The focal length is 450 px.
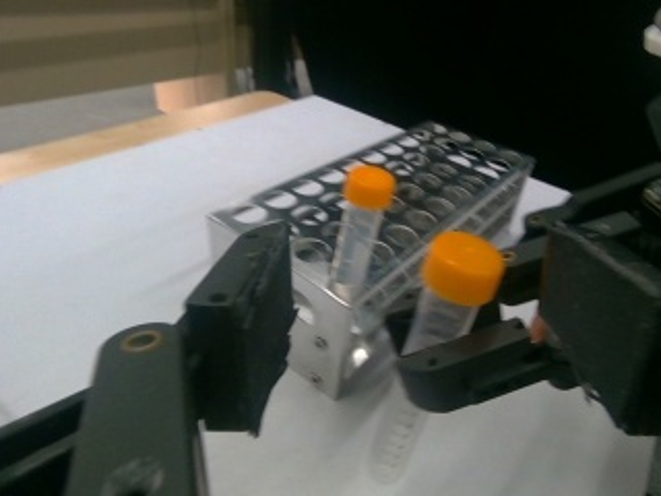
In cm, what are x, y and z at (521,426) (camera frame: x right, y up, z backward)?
(10.5, -9.9, -23.8)

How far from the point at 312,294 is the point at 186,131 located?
399 millimetres

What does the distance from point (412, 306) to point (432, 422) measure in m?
0.121

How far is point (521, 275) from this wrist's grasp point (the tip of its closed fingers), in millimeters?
65

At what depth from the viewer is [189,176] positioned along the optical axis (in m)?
0.429

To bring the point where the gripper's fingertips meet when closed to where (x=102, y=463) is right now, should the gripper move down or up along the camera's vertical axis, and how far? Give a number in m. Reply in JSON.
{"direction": "down", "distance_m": 0.018}

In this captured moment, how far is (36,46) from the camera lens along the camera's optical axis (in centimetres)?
134.1

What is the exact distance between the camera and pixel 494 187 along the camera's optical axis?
305 mm

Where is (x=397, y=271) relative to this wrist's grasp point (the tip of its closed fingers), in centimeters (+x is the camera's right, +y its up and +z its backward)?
(1.5, -0.6, -12.1)

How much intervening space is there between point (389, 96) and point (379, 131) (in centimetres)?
79.8

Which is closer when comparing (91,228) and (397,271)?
(397,271)

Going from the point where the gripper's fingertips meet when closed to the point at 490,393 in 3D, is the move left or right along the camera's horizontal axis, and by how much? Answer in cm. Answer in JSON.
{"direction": "right", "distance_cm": 2.7}

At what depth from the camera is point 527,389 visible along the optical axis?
0.845ft

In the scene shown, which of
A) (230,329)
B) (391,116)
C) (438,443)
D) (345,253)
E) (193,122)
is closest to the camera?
(230,329)

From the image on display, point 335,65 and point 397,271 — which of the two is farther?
point 335,65

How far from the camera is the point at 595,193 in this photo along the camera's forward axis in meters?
0.160

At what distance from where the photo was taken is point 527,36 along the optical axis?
935 mm

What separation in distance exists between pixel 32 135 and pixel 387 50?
5.066 ft

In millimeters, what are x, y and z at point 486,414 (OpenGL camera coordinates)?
(88, -93, -244)

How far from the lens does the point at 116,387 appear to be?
0.065 meters

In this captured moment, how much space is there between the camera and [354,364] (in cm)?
25.2

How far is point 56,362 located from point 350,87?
4.272ft

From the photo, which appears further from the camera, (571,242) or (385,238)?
(385,238)

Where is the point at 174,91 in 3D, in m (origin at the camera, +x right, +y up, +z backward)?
(-0.694, 0.702, -2.071)

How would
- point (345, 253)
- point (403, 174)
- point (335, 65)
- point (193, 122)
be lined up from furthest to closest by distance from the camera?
point (335, 65) → point (193, 122) → point (403, 174) → point (345, 253)

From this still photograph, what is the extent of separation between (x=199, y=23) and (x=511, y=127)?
3.826 ft

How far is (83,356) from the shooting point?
0.261 m
